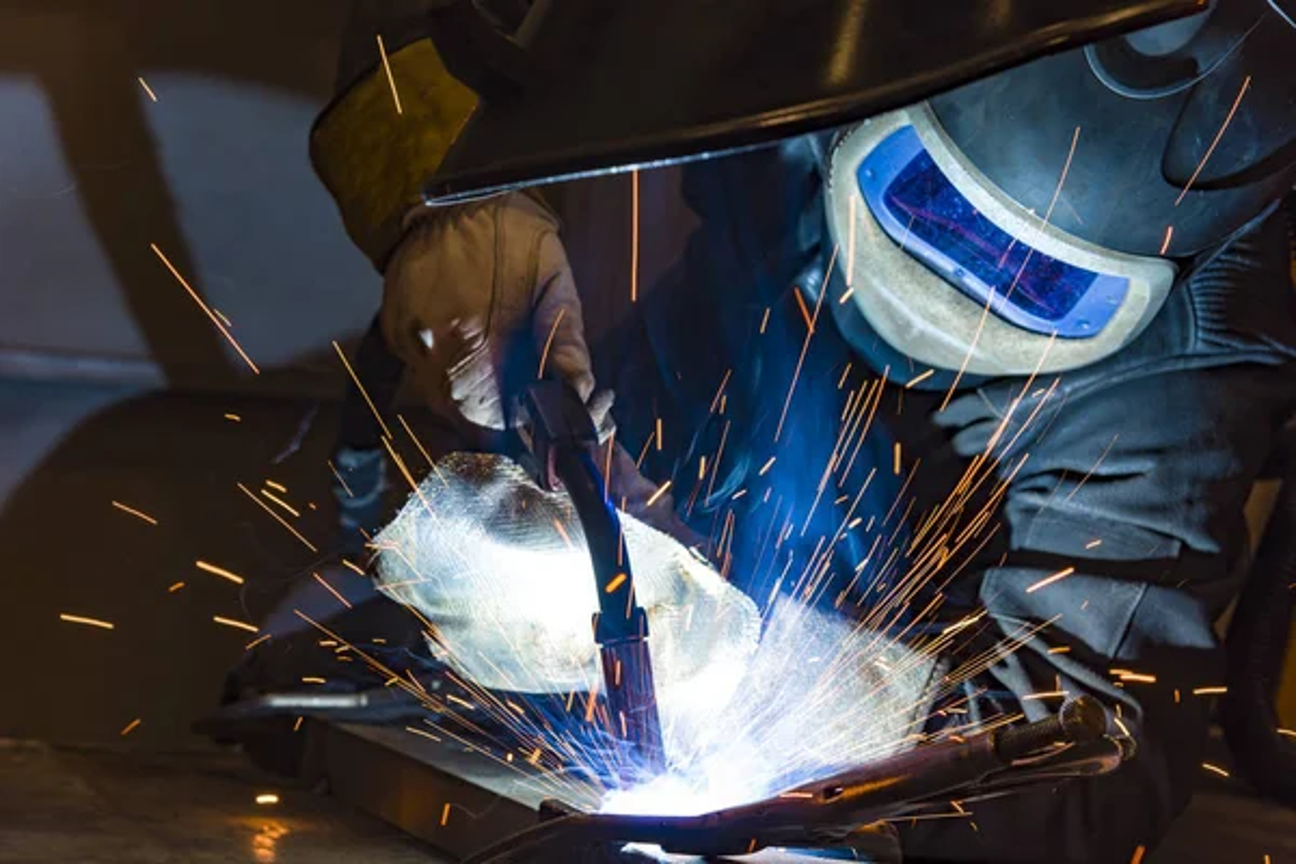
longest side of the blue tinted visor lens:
16.0 cm
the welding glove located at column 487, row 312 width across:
13.5 cm
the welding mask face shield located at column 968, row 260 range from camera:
105.0 cm
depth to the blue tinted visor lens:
104.0 cm
